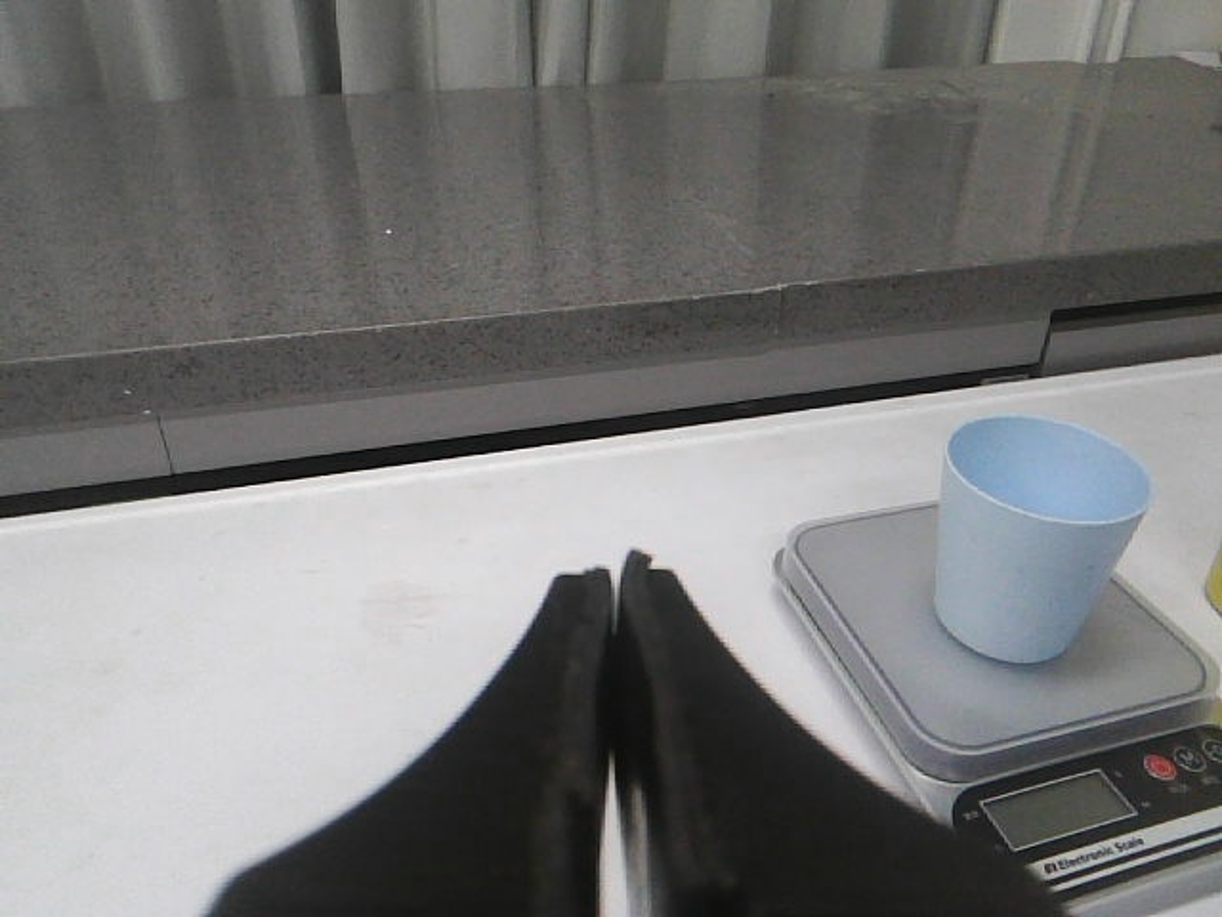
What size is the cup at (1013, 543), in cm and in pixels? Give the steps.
True size ≈ 10.0 cm
Edge pixels: (964, 642), (1072, 425)
Size in the image = √((1072 - 964)² + (642 - 425)²) = 242 px
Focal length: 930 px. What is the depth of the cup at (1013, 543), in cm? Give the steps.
Distance = focal length · true size / size in the image = 930 · 10.0 / 242 = 38.4 cm
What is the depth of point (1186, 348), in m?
0.719
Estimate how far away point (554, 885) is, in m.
0.061
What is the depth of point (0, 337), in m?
0.518
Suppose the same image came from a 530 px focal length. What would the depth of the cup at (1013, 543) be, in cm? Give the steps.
Distance = focal length · true size / size in the image = 530 · 10.0 / 242 = 21.9 cm
